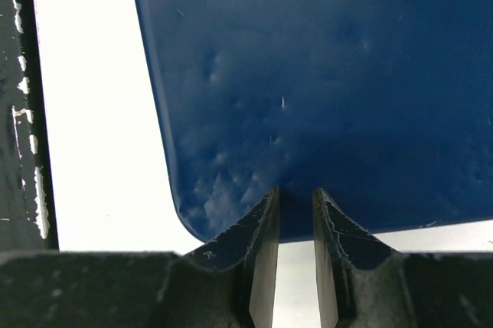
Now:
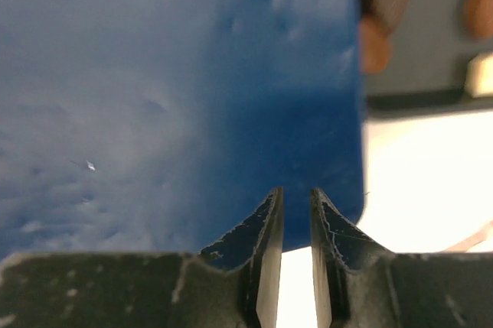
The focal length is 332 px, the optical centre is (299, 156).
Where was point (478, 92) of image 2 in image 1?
out of view
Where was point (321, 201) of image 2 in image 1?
on the gripper
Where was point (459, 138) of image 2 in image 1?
out of view
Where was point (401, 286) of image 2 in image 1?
on the gripper
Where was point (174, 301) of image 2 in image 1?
on the gripper
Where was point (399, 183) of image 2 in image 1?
out of view
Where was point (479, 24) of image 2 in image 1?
out of view
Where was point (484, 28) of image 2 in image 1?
out of view
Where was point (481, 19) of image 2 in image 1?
out of view
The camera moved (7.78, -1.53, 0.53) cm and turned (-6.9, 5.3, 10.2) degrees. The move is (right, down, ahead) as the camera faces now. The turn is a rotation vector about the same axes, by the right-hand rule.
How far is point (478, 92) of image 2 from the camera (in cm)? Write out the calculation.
In image 1: out of view, so can't triangulate
Estimated depth: about 23.6 cm
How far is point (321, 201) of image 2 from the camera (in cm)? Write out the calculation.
In image 1: it moves with the camera, so can't triangulate
Estimated depth: about 12.1 cm
